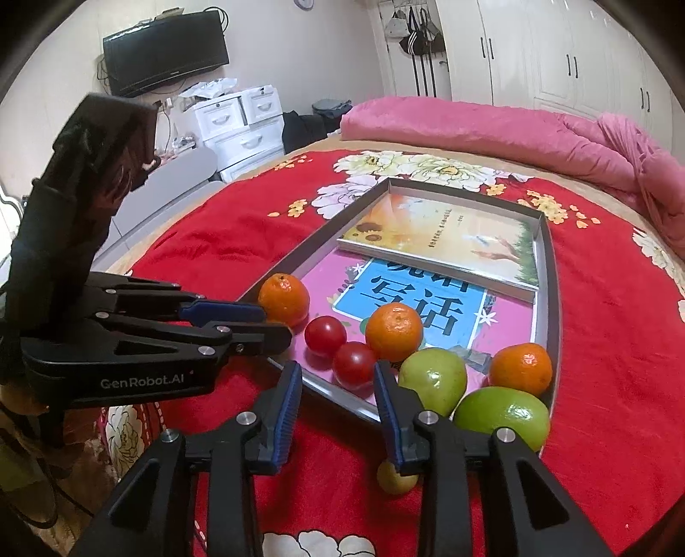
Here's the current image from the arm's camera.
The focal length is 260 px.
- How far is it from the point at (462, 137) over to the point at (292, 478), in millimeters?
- It's about 725 millimeters.
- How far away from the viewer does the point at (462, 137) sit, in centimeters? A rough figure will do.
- Its depth is about 52 centimeters.
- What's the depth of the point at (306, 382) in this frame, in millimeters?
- Roughly 141 millimeters.
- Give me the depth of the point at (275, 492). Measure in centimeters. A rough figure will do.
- Maybe 12 centimeters.
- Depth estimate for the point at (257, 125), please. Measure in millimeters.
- 1211 millimeters from the camera.
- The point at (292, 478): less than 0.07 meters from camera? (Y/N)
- N
